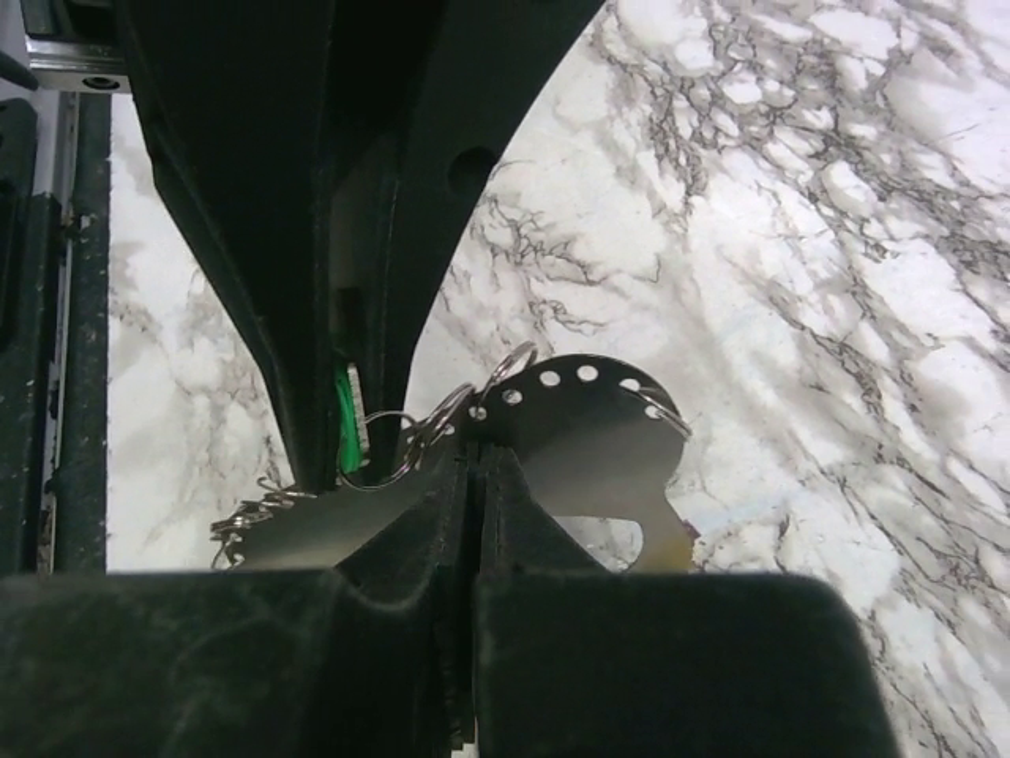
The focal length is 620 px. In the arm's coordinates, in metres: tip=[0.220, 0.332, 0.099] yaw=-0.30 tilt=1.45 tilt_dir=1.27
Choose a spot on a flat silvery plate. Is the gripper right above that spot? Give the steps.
Flat silvery plate: pixel (608, 450)
Going straight down, the gripper lands at: (485, 464)
Offset right in the image: about 0.029 m
Offset up in the image: about 0.001 m
Image right, in the arm's axes = (cos(yaw), sin(yaw)) = (cos(-0.30), sin(-0.30)) = (0.955, -0.296)
Image up, in the arm's axes = (-sin(yaw), cos(yaw)) = (0.296, 0.955)
Move = offset right * image right + offset up * image up = 0.029 * (0.955, -0.296) + 0.001 * (0.296, 0.955) = (0.028, -0.008) m
New position = tip + move = (0.220, 0.332) + (0.028, -0.008) = (0.248, 0.324) m
Length of the move = sqrt(0.028^2 + (-0.008)^2) = 0.029 m
Lined up (within 0.02 m)? 0.029 >= 0.02, so no
